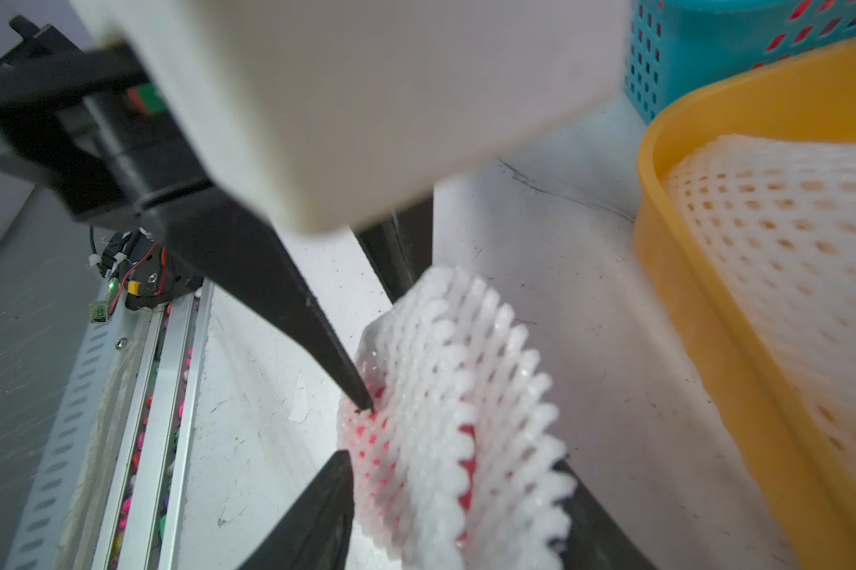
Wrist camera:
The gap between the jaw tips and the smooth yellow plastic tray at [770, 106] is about 21.9 cm.
